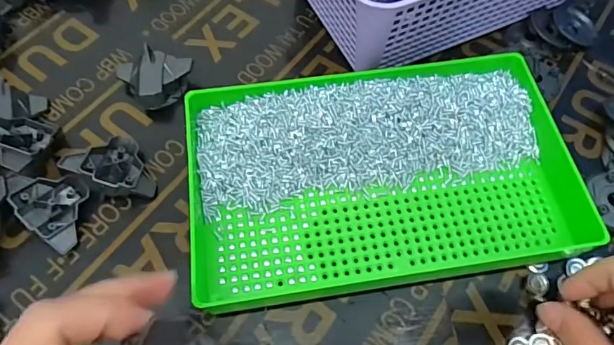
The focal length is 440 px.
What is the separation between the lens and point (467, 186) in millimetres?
304

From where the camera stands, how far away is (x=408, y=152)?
0.994 feet

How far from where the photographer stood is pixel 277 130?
29.9 centimetres

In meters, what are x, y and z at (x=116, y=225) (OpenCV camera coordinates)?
(-0.131, 0.036, 0.307)

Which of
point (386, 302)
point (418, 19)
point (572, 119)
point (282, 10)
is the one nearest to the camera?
point (386, 302)

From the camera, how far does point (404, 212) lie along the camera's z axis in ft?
0.971

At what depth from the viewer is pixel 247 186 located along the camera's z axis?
11.76 inches

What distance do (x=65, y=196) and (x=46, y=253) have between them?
1.57 inches

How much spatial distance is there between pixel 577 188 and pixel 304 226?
174 mm

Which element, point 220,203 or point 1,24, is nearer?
point 220,203

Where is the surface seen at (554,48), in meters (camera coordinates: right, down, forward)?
(0.208, -0.104, 0.371)

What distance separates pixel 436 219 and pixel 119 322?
0.201 m

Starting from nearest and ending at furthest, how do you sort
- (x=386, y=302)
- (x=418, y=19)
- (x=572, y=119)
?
(x=386, y=302)
(x=418, y=19)
(x=572, y=119)

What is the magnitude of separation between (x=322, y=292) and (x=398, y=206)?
77 mm

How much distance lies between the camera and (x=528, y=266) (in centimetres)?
28.9

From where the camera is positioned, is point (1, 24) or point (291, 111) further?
point (1, 24)

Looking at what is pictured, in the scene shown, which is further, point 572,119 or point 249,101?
point 572,119

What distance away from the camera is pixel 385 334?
0.273 m

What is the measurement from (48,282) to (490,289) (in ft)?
0.936

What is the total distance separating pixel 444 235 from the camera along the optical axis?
28.9 centimetres

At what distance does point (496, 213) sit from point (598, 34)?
209 millimetres

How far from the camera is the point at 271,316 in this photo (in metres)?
0.278

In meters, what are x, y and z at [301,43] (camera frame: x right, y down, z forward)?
(-0.004, -0.111, 0.382)
